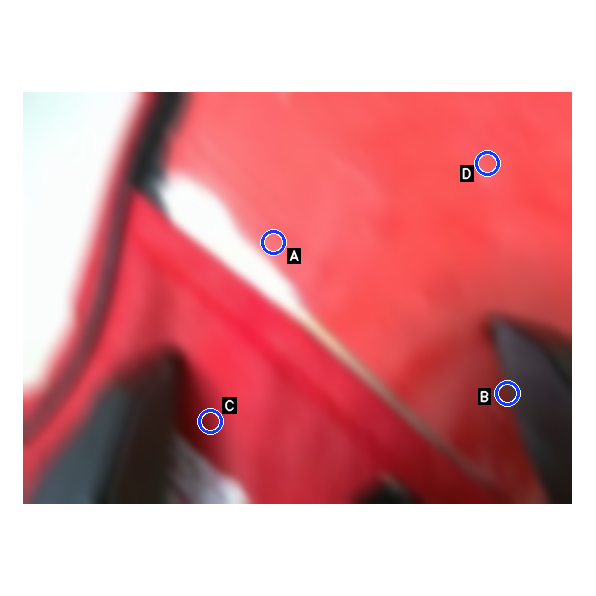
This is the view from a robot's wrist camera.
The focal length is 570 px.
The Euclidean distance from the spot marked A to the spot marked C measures 4.5 cm.
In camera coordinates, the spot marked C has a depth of 13.0 cm.
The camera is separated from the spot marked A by 13.9 cm.
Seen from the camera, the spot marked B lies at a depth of 13.2 cm.
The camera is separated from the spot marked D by 14.0 cm.
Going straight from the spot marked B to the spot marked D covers 5.7 cm.
